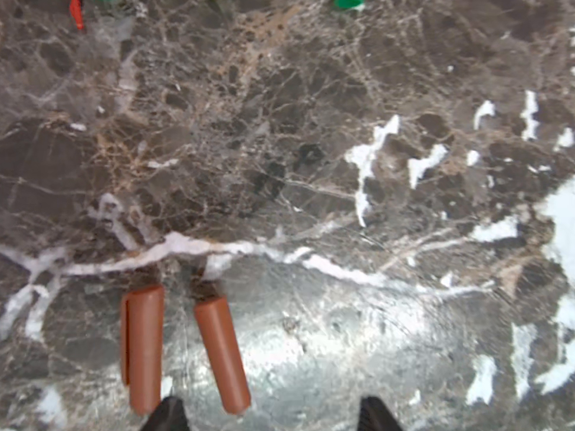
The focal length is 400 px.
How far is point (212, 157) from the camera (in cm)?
14.6
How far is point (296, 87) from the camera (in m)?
0.150
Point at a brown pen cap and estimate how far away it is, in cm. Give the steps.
Pixel: (214, 319)
Edges: (208, 300), (242, 411)
Span in the image = √((242 - 208)² + (411 - 300)²) = 116 px
Real span ≈ 4.2 cm
Distance = focal length · real span / span in the image = 400 · 4.2 / 116 = 14.5 cm
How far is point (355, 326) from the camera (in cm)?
16.8
